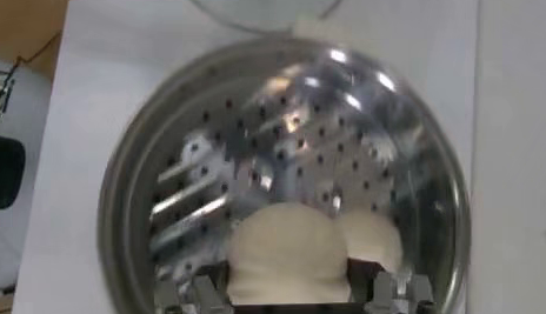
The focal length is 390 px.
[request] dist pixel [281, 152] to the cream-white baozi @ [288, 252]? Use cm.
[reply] roughly 16.2 cm
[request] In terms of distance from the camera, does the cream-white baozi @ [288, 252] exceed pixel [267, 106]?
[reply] no
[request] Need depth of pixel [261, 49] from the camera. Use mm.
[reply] roughly 319 mm
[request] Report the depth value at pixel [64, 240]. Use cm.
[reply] roughly 46.9 cm
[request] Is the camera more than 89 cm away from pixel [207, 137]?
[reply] no
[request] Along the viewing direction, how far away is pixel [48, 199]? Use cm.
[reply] roughly 47.6 cm
